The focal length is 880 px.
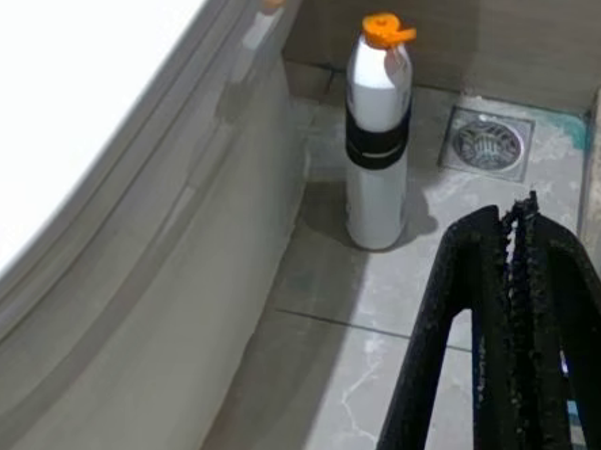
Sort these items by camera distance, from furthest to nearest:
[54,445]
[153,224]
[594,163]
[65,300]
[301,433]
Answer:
[594,163] → [301,433] → [54,445] → [153,224] → [65,300]

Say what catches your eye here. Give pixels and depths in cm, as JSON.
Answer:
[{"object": "orange cap", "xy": [383, 30], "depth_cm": 73.7}]

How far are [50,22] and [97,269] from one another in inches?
5.14

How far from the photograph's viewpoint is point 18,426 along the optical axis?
1.539 feet

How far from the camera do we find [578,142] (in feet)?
3.360

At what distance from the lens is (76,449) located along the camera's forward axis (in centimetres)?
64.3

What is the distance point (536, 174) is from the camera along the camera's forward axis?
0.997 m

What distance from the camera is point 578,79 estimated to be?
1.011m

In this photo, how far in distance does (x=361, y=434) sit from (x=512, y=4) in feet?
1.648

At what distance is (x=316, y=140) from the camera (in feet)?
3.420

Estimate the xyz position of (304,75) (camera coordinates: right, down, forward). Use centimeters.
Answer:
(1.0, -18.6, 111.4)

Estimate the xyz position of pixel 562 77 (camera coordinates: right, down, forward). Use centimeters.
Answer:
(31.3, -17.5, 101.9)

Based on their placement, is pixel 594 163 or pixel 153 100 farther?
pixel 594 163

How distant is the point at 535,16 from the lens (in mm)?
967

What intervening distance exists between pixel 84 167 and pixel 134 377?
0.301 meters

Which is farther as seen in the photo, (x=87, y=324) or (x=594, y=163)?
(x=594, y=163)

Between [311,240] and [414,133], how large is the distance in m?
0.199

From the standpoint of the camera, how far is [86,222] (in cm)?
42.4
